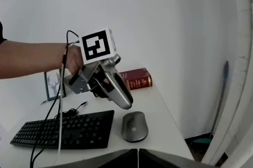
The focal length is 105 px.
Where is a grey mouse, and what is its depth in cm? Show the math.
Position in the image: (134, 126)
Edges: (121, 130), (146, 124)
Size in pixels = sqrt((146 - 121)^2 + (130 - 124)^2) = 26 px
True size: about 6.2 cm
Distance = focal length * true size / size in pixels = 105 * 6.2 / 26 = 25.0 cm
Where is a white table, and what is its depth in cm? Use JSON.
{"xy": [156, 110], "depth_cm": 30.7}
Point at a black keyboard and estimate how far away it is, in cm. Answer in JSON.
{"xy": [66, 130], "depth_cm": 25.7}
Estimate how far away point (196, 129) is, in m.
0.896
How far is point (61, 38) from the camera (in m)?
0.477
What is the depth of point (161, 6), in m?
0.445
